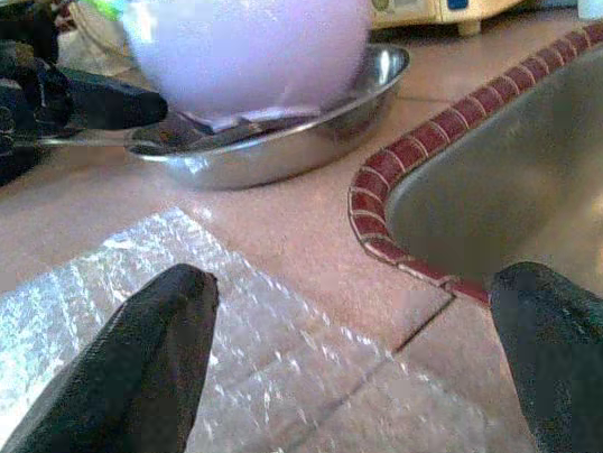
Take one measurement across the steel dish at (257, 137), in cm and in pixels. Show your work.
Real size ≈ 13.2 cm
Endpoints: (167, 170), (397, 87)
Size in pixels = √((397 - 167)² + (170 - 87)²) = 245 px
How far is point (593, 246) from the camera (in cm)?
34.3
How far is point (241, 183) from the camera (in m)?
0.24
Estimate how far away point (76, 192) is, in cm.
32.4
